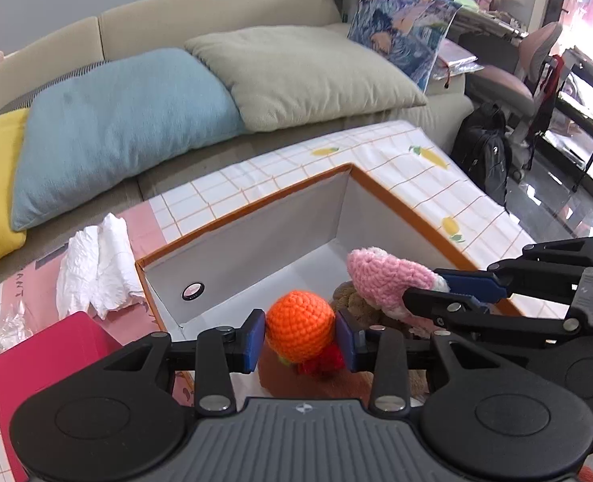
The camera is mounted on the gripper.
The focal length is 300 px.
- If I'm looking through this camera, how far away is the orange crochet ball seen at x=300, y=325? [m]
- The orange crochet ball seen at x=300, y=325 sits about 0.141 m away.
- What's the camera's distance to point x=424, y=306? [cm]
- I'd say 15.8 cm.
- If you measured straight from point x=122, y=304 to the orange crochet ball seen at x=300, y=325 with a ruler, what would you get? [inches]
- Best guess: 9.2 in.
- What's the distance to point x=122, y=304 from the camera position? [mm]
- It's about 275 mm away.
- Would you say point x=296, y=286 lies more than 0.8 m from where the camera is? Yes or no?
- no
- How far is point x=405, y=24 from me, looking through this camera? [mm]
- Looks like 616 mm.
